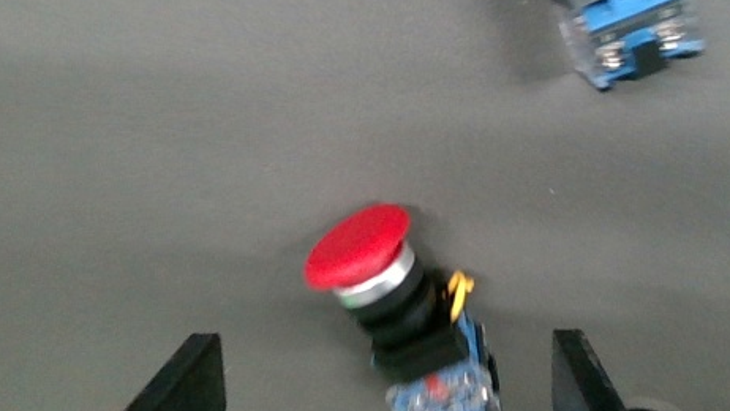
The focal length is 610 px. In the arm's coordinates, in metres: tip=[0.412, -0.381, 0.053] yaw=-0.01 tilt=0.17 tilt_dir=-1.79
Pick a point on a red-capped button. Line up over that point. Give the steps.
Red-capped button: at (357, 248)
Spot straight below the gripper: (399, 311)
Gap right in the picture ≈ -0.013 m
Gap up in the picture ≈ 0.022 m
Picture right, in the arm's axes = (cos(yaw), sin(yaw)) = (cos(-0.01), sin(-0.01)) = (1.000, -0.010)
Picture up, in the arm's axes = (-sin(yaw), cos(yaw)) = (0.010, 1.000)
Move = gap right · picture right + gap up · picture up = -0.013 · (1.000, -0.010) + 0.022 · (0.010, 1.000) = (-0.013, 0.022) m
Goal = tip + move = (0.412, -0.381) + (-0.013, 0.022) = (0.399, -0.359) m
Length of the move = √((-0.013)² + 0.022²) = 0.026 m
Already lined up (within 0.02 m)? 0.026 ≥ 0.02, so no
